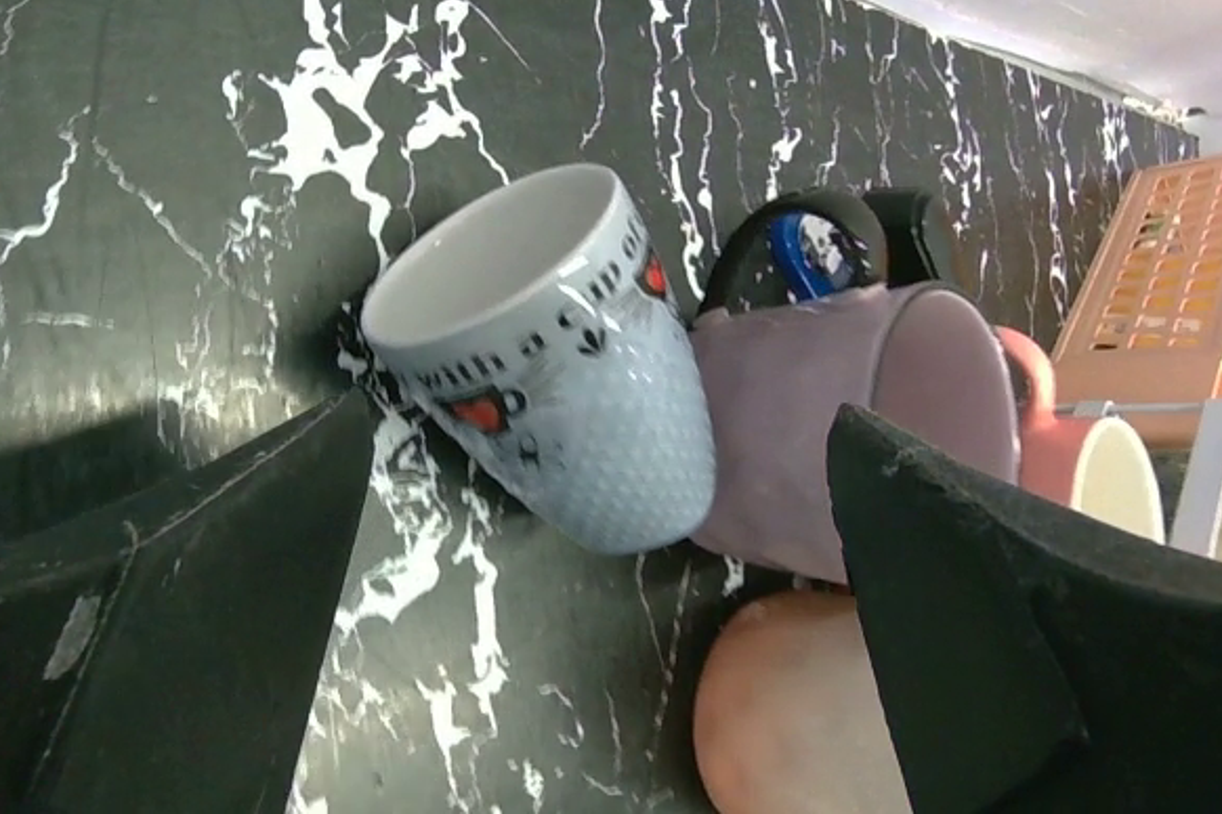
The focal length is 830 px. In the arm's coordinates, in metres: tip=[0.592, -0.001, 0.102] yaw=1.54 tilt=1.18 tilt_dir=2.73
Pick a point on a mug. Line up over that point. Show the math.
Mug: at (523, 322)
Spot straight below the gripper: (489, 423)
Gap right in the image ≈ -0.004 m
Gap up in the image ≈ 0.019 m
Image right, in the arm's axes = (cos(yaw), sin(yaw)) = (cos(1.54), sin(1.54)) = (0.031, 1.000)
Image up, in the arm's axes = (-sin(yaw), cos(yaw)) = (-1.000, 0.031)
Move = gap right × image right + gap up × image up = -0.004 × (0.031, 1.000) + 0.019 × (-1.000, 0.031) = (-0.019, -0.003) m
Target = tip + move = (0.592, -0.001) + (-0.019, -0.003) = (0.573, -0.004) m
Distance to move = √((-0.019)² + (-0.003)²) = 0.019 m
Lined up already (within 0.02 m)? 0.019 < 0.02, so yes
